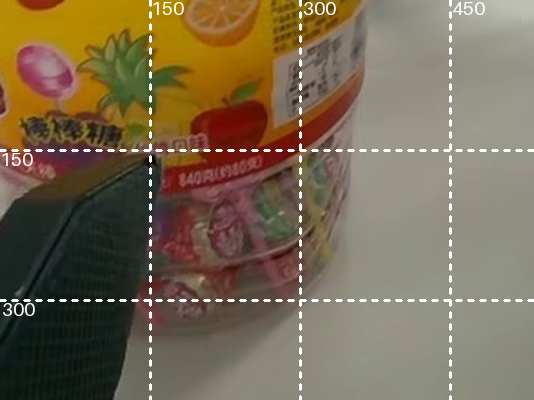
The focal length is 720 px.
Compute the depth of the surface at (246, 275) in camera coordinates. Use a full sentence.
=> The surface at (246, 275) lies at roughly 0.21 meters from the camera.
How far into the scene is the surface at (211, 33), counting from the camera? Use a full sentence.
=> Along the camera's viewing axis, the surface at (211, 33) is 0.15 meters out.
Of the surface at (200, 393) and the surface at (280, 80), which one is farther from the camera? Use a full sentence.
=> Checking the surface at (280, 80) against the surface at (200, 393), the farther from the camera turns out to be the surface at (200, 393).
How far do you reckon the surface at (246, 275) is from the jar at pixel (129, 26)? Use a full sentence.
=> The estimated distance from the jar at pixel (129, 26) to the surface at (246, 275) is 0.09 meters.
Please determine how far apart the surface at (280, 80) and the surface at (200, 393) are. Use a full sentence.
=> A string stretched from the surface at (280, 80) to the surface at (200, 393) would measure 0.10 meters.
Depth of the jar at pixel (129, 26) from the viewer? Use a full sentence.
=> The jar at pixel (129, 26) lies at roughly 0.14 meters from the camera.
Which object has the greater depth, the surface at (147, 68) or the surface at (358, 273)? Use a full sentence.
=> Of the surface at (147, 68) and the surface at (358, 273), the camera is farther from the surface at (358, 273).
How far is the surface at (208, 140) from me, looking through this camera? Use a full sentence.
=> Relative to the camera, the surface at (208, 140) sits at a depth of 0.17 meters.
